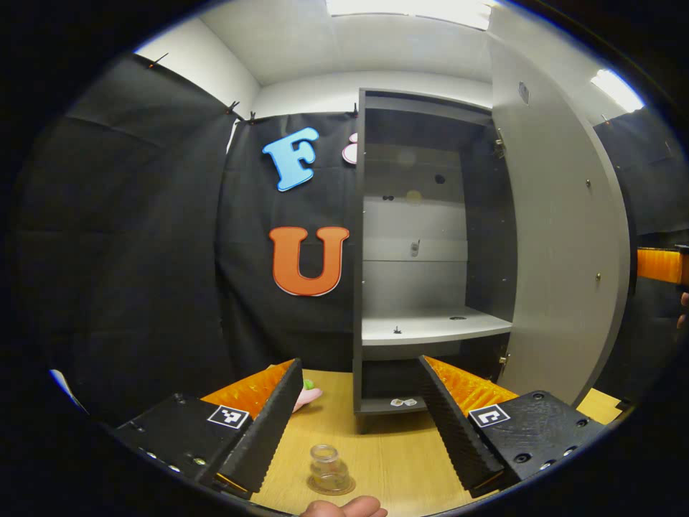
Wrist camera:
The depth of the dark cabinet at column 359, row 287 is 379 mm.
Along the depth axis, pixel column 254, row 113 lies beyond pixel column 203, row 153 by 209 mm.
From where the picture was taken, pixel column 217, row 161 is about 776 mm away.
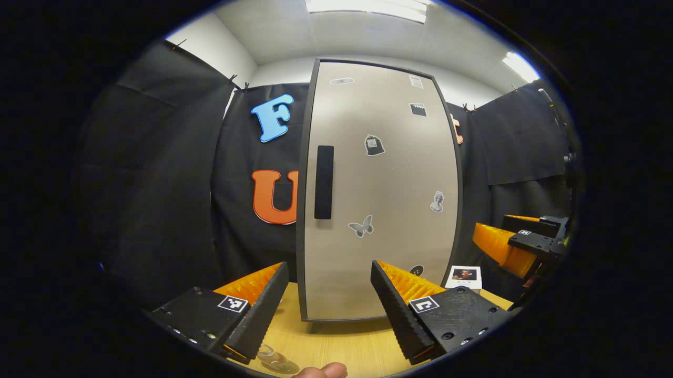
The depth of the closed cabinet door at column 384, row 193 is 322 mm.
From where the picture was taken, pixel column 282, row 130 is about 798 mm away.
